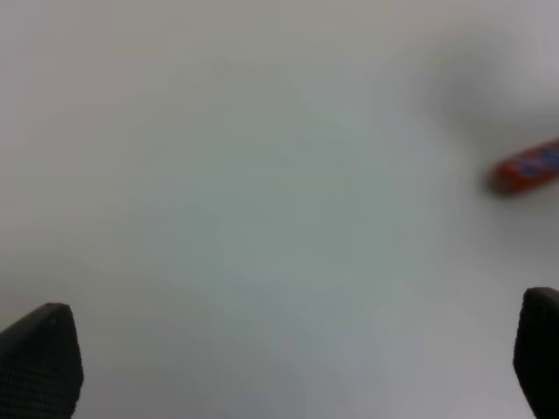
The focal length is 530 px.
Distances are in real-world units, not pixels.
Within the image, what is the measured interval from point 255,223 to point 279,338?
0.256ft

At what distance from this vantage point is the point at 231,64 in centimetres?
40.9

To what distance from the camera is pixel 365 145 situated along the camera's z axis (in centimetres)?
40.2

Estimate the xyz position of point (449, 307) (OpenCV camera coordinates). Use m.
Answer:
(0.114, 0.066, 0.367)

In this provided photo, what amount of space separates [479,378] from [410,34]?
27.6cm

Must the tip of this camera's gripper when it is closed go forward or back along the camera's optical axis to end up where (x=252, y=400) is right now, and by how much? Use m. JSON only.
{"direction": "forward", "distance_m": 0.203}

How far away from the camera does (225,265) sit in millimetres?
350

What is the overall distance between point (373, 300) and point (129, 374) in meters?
0.161

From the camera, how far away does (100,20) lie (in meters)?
0.405

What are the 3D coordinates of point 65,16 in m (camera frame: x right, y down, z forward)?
(-0.162, -0.145, 0.402)

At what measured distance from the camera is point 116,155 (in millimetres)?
365

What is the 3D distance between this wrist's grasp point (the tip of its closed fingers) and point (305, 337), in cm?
22.8

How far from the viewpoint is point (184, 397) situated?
0.317 meters

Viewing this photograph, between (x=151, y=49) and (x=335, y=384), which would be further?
(x=151, y=49)

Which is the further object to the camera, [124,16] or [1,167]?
[124,16]

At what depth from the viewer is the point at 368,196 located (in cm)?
38.6

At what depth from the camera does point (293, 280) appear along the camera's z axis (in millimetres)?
354

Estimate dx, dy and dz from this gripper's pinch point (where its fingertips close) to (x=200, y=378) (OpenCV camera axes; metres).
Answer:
(-0.053, 0.073, 0.202)

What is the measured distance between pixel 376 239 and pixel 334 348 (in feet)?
0.269

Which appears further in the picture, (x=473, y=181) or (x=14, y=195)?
(x=473, y=181)

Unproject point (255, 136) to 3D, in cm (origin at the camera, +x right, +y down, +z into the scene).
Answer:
(-2.0, -5.4, 38.9)

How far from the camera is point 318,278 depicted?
0.358 metres

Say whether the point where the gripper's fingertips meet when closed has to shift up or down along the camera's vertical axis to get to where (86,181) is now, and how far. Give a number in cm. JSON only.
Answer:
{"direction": "up", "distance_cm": 4.7}

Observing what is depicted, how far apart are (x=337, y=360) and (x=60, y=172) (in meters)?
0.218

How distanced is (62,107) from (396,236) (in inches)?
9.84
